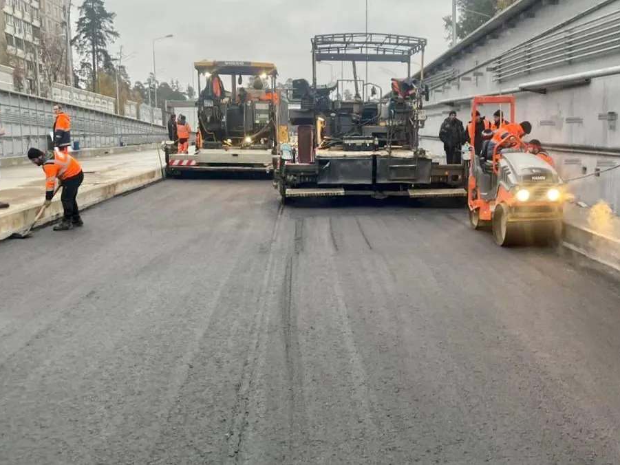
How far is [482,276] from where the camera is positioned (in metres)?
7.45

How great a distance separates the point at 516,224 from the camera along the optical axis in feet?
29.1

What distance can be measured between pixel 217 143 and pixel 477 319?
1677 centimetres

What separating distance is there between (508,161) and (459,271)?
2279 millimetres

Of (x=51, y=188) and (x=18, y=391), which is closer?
(x=18, y=391)

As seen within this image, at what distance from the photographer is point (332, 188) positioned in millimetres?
14056

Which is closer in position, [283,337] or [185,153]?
[283,337]

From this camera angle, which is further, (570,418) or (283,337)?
(283,337)

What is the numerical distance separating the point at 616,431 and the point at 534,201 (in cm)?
543

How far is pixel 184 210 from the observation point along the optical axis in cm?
1326

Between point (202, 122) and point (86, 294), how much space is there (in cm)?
1564

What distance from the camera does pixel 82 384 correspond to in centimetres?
441

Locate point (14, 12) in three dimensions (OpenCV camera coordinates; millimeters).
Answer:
(-31885, -23777, 78392)

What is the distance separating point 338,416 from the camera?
3.87 metres

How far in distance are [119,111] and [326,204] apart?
4953 centimetres

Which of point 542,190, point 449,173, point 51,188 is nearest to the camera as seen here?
point 542,190

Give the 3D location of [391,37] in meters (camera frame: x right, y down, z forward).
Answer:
(1.78, -4.23, 15.39)

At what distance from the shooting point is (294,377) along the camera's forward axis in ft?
14.6

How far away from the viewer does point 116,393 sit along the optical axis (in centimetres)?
426

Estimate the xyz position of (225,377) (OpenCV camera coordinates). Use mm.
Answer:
(-529, 907, 4486)

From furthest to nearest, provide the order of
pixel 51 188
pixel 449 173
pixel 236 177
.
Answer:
pixel 236 177 > pixel 449 173 > pixel 51 188

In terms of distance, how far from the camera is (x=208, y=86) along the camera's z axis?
21984 mm

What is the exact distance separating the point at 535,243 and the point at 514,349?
4.63m
